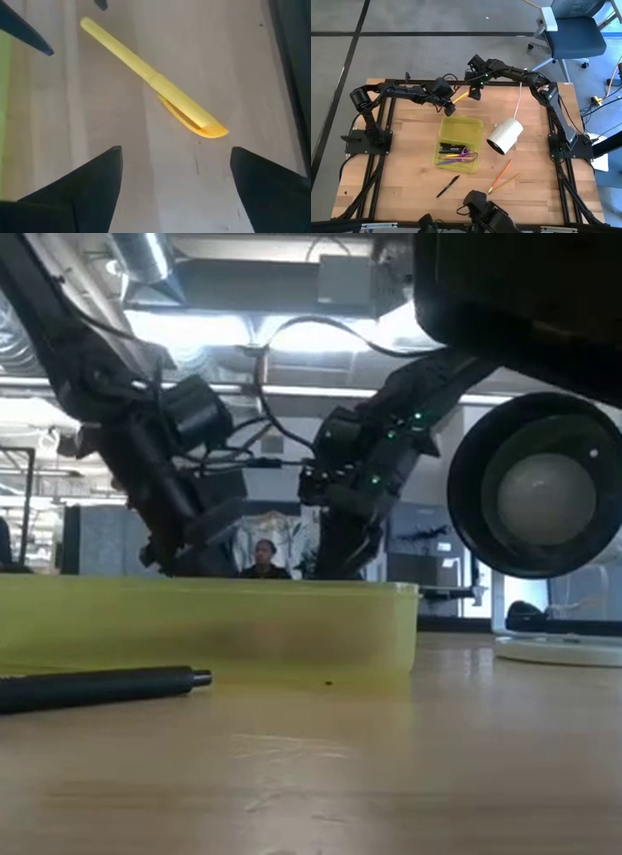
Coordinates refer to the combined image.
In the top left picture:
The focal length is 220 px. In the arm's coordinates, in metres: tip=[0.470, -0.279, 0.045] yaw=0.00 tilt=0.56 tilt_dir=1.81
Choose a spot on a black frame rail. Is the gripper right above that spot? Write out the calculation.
Black frame rail: pixel (310, 102)
Where the gripper would land: (184, 161)
Error right in the image ≈ 0.080 m
Error up in the image ≈ 0.035 m
Image right, in the arm's axes = (cos(yaw), sin(yaw)) = (cos(0.00), sin(0.00)) = (1.000, 0.000)
Image up, in the arm's axes = (-sin(yaw), cos(yaw)) = (0.000, 1.000)
Move = error right × image right + error up × image up = 0.080 × (1.000, 0.000) + 0.035 × (0.000, 1.000) = (0.080, 0.035) m
New position = tip + move = (0.470, -0.279) + (0.080, 0.035) = (0.550, -0.244) m
Distance to move = √(0.080² + 0.035²) = 0.087 m
Lined up (within 0.02 m)? 0.087 ≥ 0.02, so no
